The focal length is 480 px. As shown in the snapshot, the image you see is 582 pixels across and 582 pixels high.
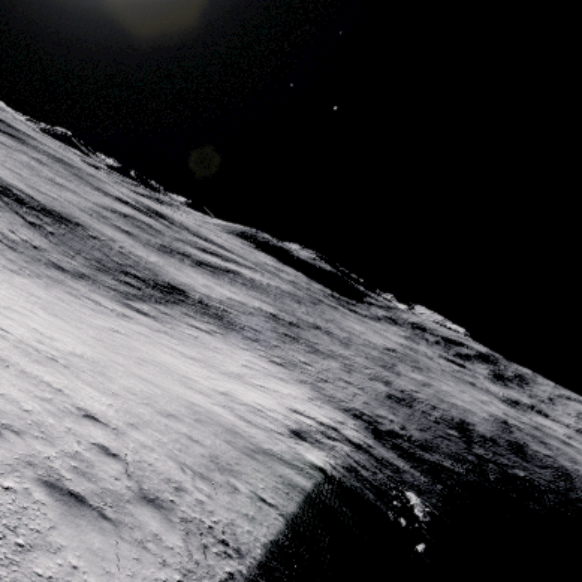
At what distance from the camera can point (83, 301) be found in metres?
25.8

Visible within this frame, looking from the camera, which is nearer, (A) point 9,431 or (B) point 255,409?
(A) point 9,431

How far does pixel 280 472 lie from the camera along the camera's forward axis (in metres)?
14.9

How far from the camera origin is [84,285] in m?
30.4

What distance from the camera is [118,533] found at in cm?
616

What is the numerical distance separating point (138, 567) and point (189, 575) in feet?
3.09

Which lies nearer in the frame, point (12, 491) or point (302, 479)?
point (12, 491)

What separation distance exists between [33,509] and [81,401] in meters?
4.19

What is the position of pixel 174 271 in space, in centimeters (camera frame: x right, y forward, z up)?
(-1366, 5414, 231)

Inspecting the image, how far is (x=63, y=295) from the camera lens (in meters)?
24.4

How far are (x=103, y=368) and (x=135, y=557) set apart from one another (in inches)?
321

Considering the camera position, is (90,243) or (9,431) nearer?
(9,431)

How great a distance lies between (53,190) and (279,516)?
57.8 meters

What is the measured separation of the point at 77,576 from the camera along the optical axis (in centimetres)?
490

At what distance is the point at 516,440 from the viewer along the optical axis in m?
59.6

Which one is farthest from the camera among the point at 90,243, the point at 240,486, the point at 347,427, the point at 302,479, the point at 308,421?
the point at 90,243

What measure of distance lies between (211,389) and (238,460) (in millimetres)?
7941

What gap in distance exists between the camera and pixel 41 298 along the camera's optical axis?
20627 millimetres

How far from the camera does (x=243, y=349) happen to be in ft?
122

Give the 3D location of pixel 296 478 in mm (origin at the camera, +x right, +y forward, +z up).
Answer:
(53, 15561, -5631)

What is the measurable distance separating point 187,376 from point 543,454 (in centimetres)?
5195

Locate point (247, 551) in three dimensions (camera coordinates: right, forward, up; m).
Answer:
(-0.80, 8.51, -4.29)

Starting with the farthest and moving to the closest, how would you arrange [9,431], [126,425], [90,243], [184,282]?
[184,282] > [90,243] > [126,425] > [9,431]
